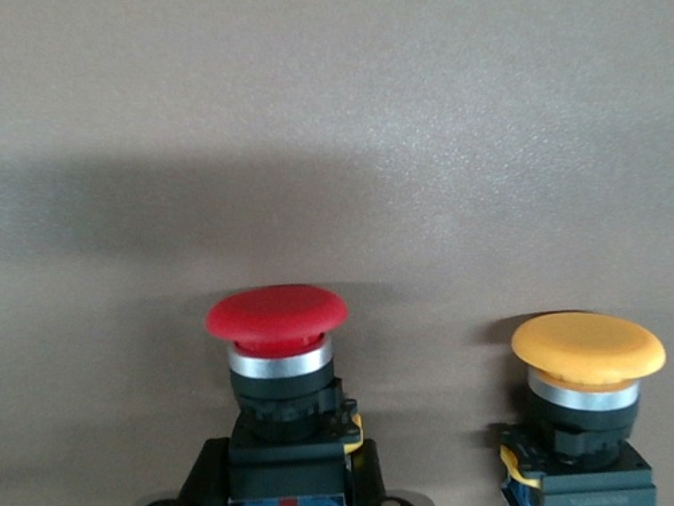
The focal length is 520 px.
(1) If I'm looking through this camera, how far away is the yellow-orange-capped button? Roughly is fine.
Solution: 14 cm
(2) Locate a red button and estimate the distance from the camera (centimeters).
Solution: [279, 358], 13 cm
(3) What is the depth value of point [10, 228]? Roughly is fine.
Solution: 15 cm
